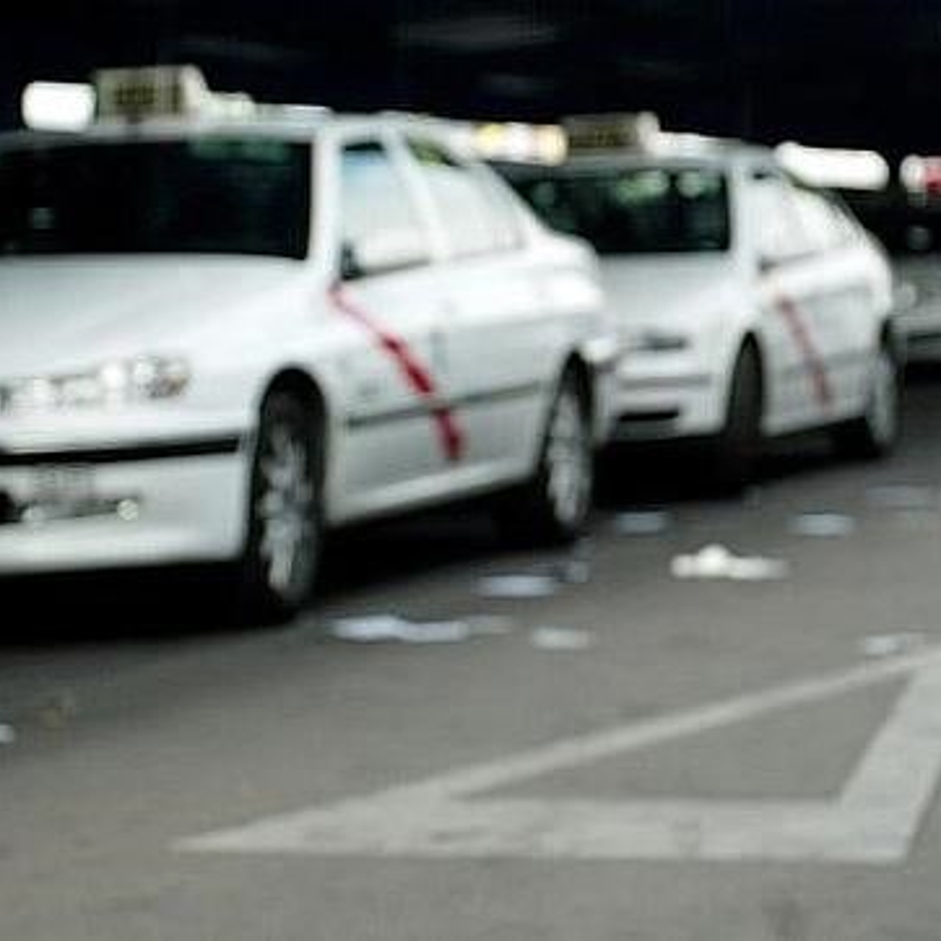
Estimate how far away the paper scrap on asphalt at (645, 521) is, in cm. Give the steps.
Edge pixels: (611, 524), (670, 521)
Actual size ≈ 23.4 cm
Size in the image = √((670 - 611)² + (524 - 521)²) = 59 px
Focal length ≈ 3100 px
Depth = focal length × actual size / size in the image = 3100 × 23.4 / 59 = 1229.5 cm
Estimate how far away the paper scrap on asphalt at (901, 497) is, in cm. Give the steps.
Edge pixels: (865, 495), (936, 498)
Actual size ≈ 31.1 cm
Size in the image = √((936 - 865)² + (498 - 495)²) = 71 px
Depth = focal length × actual size / size in the image = 3100 × 31.1 / 71 = 1357.9 cm
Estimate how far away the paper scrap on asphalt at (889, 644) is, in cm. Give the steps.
Edge pixels: (860, 647), (926, 640)
Actual size ≈ 18.2 cm
Size in the image = √((926 - 860)² + (647 - 640)²) = 66 px
Depth = focal length × actual size / size in the image = 3100 × 18.2 / 66 = 854.8 cm
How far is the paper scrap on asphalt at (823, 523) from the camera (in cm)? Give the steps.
Edge pixels: (791, 524), (855, 524)
Actual size ≈ 25.0 cm
Size in the image = 855 - 791 = 64 px
Depth = focal length × actual size / size in the image = 3100 × 25.0 / 64 = 1210.9 cm
